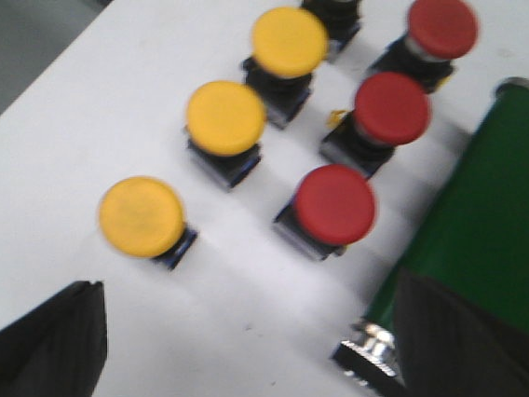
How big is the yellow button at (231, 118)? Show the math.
Actual size ≈ 3.7 cm
Opposite edges: (187, 118), (265, 118)
Size in pixels = 265 - 187 = 78 px
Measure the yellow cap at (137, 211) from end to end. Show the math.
Actual size ≈ 3.8 cm
Opposite edges: (112, 187), (172, 246)
Size in pixels = √((172 - 112)² + (246 - 187)²) = 84 px
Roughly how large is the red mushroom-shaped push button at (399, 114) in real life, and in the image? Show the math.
Actual size ≈ 3.7 cm
Opposite edges: (359, 88), (423, 129)
Size in pixels = √((423 - 359)² + (129 - 88)²) = 76 px
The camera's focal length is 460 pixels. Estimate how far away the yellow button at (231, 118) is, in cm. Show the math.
Depth = focal length · actual size / size in pixels = 460 · 3.7 / 78 = 21.8 cm
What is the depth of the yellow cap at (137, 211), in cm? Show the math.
Depth = focal length · actual size / size in pixels = 460 · 3.8 / 84 = 20.8 cm
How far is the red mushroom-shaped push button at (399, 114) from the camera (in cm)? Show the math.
Depth = focal length · actual size / size in pixels = 460 · 3.7 / 76 = 22.4 cm
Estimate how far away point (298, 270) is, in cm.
27.7
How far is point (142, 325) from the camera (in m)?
0.263
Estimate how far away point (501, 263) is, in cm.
21.4
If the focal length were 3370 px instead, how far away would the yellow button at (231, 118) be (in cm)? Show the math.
Depth = focal length · actual size / size in pixels = 3370 · 3.7 / 78 = 159.9 cm
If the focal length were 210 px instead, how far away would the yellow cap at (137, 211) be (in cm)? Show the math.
Depth = focal length · actual size / size in pixels = 210 · 3.8 / 84 = 9.5 cm
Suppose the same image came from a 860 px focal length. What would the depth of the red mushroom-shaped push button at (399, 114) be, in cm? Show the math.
Depth = focal length · actual size / size in pixels = 860 · 3.7 / 76 = 41.9 cm
